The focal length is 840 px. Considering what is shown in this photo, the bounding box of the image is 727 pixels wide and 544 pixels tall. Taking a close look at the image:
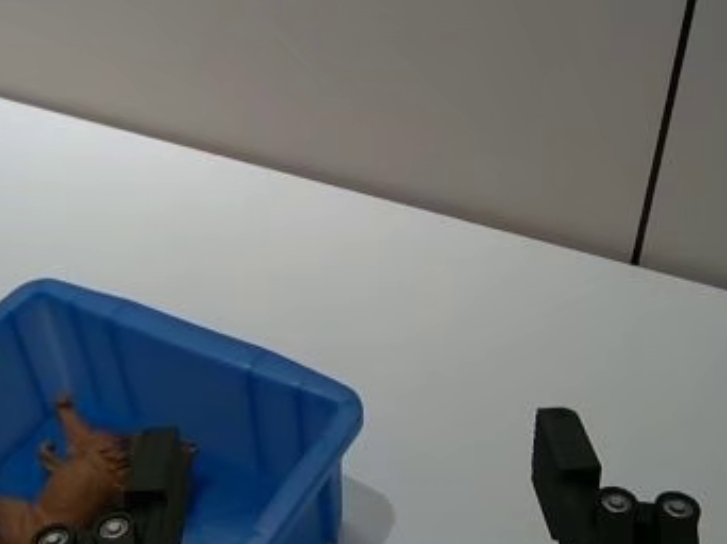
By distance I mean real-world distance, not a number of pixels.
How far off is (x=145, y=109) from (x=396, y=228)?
0.23 metres

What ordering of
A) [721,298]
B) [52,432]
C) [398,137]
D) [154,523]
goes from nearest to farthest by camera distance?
1. [154,523]
2. [52,432]
3. [721,298]
4. [398,137]

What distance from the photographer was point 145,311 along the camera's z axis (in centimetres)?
36.9

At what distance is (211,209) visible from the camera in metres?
0.55

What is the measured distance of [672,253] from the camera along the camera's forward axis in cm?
49.3

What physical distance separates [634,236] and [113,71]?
1.278 feet

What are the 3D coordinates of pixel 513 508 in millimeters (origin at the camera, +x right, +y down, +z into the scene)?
(65, 103, 373)

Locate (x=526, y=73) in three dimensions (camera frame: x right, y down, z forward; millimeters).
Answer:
(91, -113, 471)

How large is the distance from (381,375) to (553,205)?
16.0 cm

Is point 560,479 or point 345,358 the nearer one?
point 560,479

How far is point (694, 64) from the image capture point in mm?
425

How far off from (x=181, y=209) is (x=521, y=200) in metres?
0.22

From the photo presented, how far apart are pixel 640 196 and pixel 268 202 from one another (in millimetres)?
235

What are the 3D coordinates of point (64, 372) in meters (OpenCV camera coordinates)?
(-0.146, 0.049, 0.407)

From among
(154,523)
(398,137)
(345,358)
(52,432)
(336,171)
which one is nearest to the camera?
(154,523)

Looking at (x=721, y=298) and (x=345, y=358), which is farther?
(x=721, y=298)

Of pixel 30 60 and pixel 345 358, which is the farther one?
pixel 30 60

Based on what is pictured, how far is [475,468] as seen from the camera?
39.0 centimetres

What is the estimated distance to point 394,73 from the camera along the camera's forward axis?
51.1cm

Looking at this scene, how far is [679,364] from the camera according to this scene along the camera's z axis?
1.440ft

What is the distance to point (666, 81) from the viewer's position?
0.44 m

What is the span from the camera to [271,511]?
28.9 centimetres

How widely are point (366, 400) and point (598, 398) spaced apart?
11.5cm
